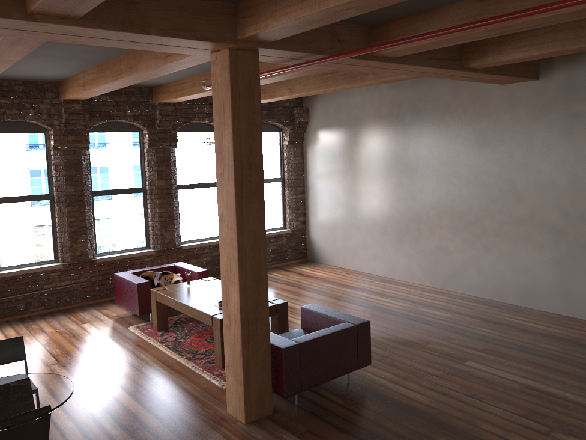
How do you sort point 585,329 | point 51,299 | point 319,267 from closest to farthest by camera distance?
point 585,329
point 51,299
point 319,267

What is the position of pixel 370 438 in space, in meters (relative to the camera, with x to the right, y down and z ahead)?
(0.61, 1.71, 4.24)

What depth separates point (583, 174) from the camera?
6.61 meters

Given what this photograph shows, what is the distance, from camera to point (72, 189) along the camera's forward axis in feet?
26.5

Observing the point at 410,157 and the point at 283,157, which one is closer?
the point at 410,157

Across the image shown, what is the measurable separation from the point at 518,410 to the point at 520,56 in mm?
3363

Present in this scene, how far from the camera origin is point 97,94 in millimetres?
7235

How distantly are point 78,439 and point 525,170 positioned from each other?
615 cm

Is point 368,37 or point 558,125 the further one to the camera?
point 558,125

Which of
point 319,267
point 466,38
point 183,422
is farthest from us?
point 319,267

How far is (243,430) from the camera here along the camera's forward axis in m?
4.43

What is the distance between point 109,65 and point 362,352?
14.0ft

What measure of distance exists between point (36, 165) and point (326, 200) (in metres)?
5.16

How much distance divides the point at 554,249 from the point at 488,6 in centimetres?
416

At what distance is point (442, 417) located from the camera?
178 inches

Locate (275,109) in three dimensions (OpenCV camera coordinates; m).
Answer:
(-0.33, -2.14, 10.26)

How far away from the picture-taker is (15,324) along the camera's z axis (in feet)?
24.5

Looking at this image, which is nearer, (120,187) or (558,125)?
(558,125)

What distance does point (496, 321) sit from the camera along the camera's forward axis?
688 cm

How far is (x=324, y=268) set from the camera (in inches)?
403

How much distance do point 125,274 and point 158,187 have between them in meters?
1.86

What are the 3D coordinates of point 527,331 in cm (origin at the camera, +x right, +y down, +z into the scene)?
(283, 134, 647)

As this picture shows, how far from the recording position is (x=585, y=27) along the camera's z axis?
15.7 ft
